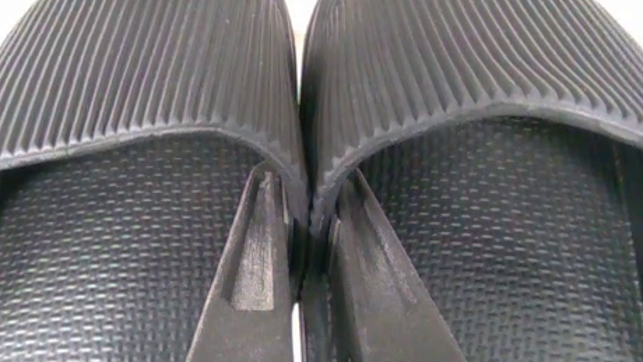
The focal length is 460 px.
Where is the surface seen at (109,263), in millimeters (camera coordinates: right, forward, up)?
(-63, 129, -25)

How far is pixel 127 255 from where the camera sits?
0.131m

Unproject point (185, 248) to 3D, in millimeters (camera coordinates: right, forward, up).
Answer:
(-40, 131, -20)

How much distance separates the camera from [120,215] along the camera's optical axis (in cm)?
13.6

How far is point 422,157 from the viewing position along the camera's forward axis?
14.6cm

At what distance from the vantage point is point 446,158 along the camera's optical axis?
0.147 metres

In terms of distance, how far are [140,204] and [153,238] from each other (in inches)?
0.51

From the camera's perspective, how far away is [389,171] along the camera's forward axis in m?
0.142

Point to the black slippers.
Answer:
(134,112)

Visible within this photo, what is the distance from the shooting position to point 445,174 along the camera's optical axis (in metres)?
0.148

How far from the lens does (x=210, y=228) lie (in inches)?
5.30

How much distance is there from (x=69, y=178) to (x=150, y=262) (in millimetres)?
42

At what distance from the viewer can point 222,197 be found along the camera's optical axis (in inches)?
5.48

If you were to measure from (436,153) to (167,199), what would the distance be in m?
0.086
